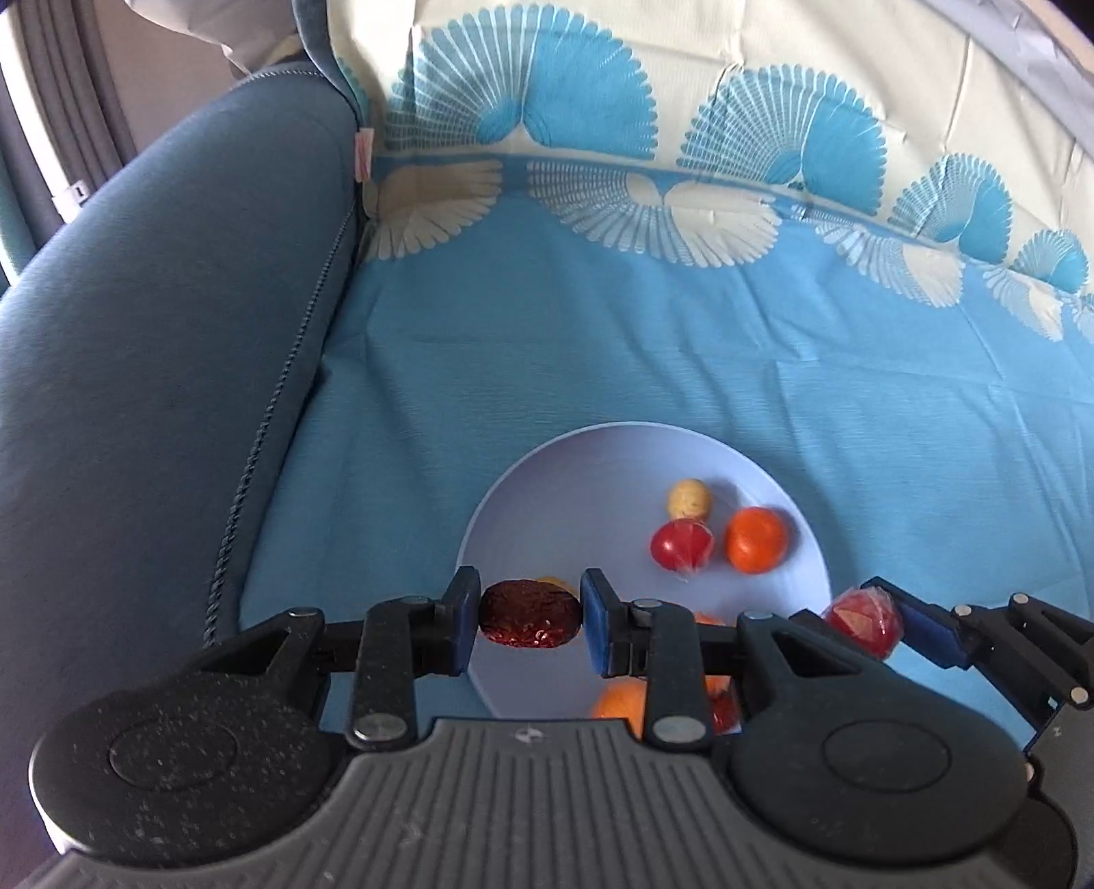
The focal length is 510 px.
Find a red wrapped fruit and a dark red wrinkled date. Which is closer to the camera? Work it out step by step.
Red wrapped fruit: at (682, 546), depth ≈ 24.8 cm
Dark red wrinkled date: at (530, 614), depth ≈ 13.0 cm
Depths: 13.0 < 24.8
Closer: dark red wrinkled date
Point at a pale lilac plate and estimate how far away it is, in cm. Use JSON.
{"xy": [548, 493], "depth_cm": 27.2}
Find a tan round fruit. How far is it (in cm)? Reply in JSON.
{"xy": [691, 500], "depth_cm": 26.5}
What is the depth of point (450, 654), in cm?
9.9
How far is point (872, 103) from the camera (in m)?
0.364
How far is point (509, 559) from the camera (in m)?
0.252
